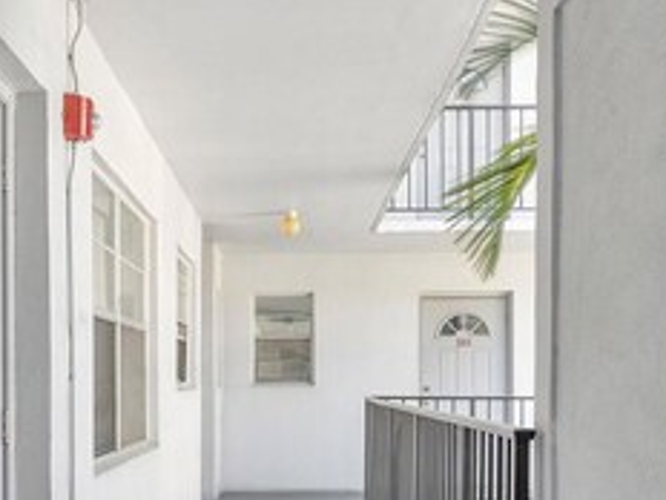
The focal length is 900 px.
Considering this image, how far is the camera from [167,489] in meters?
5.14

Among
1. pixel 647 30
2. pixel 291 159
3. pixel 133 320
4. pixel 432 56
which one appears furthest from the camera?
pixel 291 159

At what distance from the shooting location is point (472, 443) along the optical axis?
3021 mm

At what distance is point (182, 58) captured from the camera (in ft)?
12.2

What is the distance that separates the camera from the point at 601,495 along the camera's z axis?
189 centimetres

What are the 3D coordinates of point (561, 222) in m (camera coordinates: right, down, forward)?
(0.56, -0.06, 2.29)

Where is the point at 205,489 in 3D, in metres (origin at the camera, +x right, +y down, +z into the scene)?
(-1.18, 2.20, 8.00)

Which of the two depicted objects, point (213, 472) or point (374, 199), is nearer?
point (374, 199)

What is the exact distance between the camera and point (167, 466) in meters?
5.18

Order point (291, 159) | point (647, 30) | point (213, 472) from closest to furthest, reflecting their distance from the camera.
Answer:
point (647, 30) < point (291, 159) < point (213, 472)

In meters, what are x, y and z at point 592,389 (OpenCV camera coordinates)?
(0.57, 0.31, 1.99)

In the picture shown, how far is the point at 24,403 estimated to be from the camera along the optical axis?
2620mm

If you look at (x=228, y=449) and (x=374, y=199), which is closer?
(x=374, y=199)

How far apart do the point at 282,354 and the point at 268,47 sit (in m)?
5.75

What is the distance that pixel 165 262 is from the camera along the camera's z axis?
538 centimetres

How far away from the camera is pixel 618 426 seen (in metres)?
1.82

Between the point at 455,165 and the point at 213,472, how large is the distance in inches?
141

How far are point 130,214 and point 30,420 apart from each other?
77.2 inches

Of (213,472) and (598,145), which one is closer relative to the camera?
(598,145)

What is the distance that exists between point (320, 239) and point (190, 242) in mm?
1839

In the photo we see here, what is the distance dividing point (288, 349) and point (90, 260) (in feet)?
19.2

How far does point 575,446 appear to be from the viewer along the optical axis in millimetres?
2084

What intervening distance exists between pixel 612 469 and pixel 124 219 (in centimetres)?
300
